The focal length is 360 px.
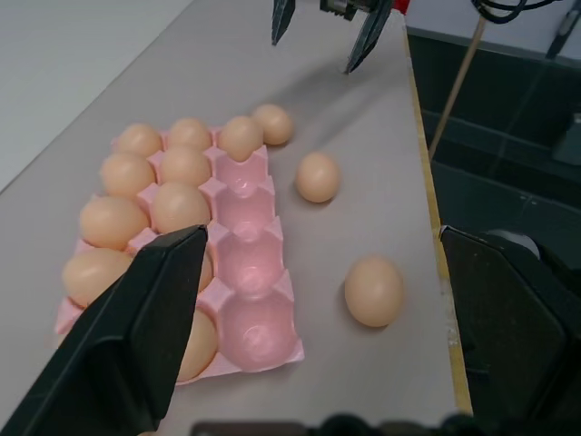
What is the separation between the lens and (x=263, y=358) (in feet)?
0.681

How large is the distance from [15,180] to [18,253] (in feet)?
0.306

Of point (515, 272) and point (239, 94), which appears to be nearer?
point (515, 272)

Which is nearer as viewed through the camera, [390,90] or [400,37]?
[390,90]

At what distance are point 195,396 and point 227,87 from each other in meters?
0.353

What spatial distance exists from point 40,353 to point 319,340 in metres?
0.170

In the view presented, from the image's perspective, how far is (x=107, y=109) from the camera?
1.311 ft

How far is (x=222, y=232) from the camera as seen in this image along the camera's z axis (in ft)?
0.781

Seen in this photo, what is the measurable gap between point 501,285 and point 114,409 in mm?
80

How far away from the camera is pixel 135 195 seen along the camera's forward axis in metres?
0.267

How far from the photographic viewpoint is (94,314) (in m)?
0.063

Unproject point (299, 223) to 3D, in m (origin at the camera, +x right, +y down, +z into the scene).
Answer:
(0.008, 0.003, 0.293)

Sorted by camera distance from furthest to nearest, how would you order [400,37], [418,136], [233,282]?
[400,37]
[418,136]
[233,282]

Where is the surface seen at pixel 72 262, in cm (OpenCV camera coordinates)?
(-12.8, 2.5, 20.9)

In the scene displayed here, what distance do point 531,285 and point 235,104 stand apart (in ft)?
1.277

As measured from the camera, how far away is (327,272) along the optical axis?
0.853 feet

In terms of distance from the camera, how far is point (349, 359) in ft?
0.712

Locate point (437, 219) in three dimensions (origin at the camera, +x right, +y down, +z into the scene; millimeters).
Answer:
(124, -1, 301)

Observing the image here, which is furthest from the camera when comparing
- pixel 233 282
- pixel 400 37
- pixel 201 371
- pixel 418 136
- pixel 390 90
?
pixel 400 37

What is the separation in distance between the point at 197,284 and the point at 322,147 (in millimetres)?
286

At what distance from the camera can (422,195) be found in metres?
0.319

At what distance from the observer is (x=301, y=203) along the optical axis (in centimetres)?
30.9

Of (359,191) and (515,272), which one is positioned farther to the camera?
(359,191)
